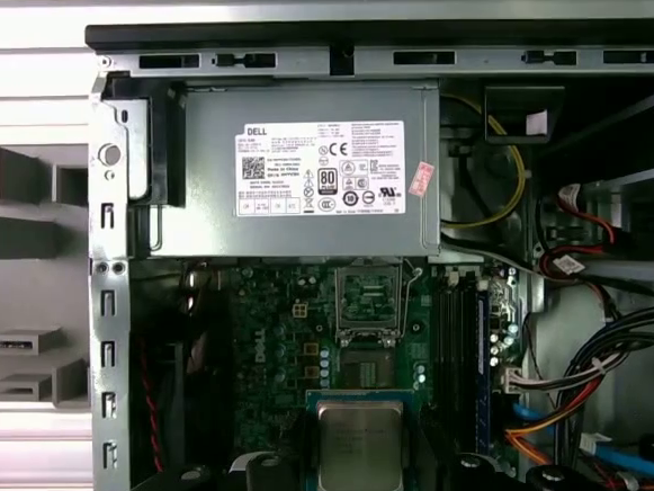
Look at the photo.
Judge whether point (556,67) lies more than 80mm away from the camera. Return a boolean.
Answer: True
Is point (70,104) at less than 700mm from the camera? Return a boolean.
Answer: True
What distance is point (465,345) from the camera at?
Answer: I'd estimate 337mm.
Give the 3D distance separating point (239,471) and point (556,67).
Answer: Close to 200mm.
Depth difference? point (571,407) vs. point (239,471).
Answer: Something like 182mm.
Measured from the camera, is point (412,330) farther than point (251,91)? Return a boolean.
Answer: True
Point (571,407) and point (465,345): distance?
Answer: Around 80mm, point to point.
Work out how far point (70,104) is from point (251,91).
Answer: It comes to 247mm.
